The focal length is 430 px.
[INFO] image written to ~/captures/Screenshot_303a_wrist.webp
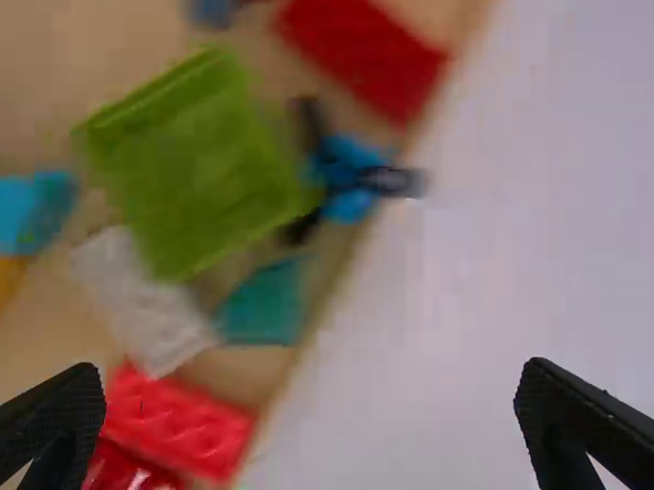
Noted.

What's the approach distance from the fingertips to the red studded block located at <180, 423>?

6.0 cm forward.

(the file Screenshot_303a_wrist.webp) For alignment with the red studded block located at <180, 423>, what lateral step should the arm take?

Roughly 5.7 cm left for the red studded block located at <180, 423>.

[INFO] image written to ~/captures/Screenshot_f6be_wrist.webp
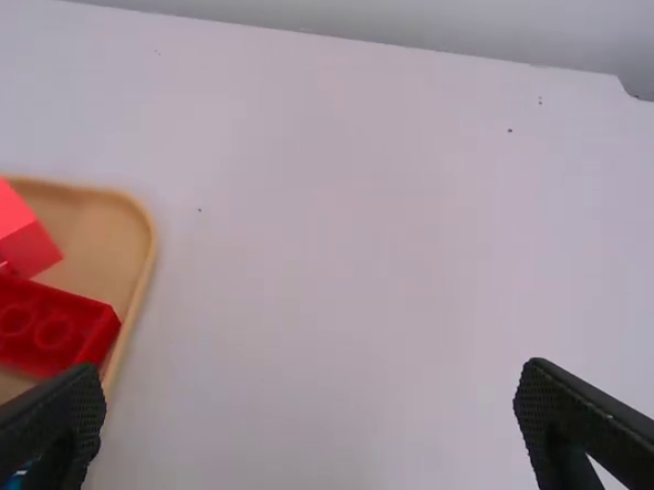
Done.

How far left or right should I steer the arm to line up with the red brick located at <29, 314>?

Looks like 10.9 cm left.

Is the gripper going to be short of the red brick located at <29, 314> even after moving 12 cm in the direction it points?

No

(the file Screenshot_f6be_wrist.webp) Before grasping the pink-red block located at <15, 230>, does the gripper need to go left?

Yes

